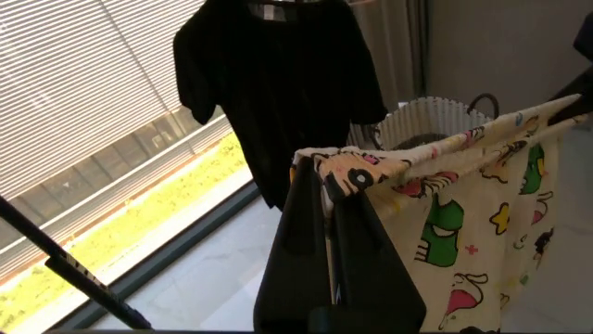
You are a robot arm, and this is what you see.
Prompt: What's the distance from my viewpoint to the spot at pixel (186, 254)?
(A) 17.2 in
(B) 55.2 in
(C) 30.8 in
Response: B

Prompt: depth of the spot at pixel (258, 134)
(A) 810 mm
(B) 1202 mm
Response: A

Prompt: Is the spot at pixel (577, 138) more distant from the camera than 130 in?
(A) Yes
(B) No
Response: B

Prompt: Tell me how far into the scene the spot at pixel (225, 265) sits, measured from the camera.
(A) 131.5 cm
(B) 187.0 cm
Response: A

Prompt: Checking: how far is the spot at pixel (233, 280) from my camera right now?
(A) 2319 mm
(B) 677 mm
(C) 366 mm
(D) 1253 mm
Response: D

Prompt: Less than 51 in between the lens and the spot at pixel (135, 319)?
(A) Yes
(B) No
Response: A

